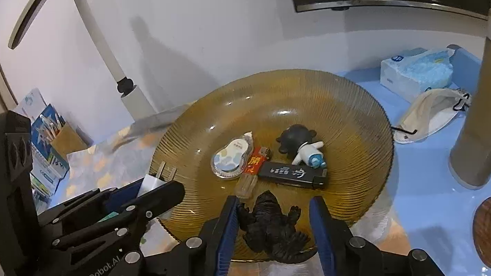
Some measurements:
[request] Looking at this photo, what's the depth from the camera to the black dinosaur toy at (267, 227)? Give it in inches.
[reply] 4.8 in.
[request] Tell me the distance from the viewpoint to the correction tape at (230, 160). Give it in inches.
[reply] 10.8 in.
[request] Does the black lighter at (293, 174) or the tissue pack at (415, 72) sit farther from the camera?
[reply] The tissue pack.
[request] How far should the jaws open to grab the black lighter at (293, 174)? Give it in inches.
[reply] 1.0 in.
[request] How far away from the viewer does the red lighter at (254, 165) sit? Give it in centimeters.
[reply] 26.7 cm.
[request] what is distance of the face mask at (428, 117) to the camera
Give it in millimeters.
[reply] 245 mm.
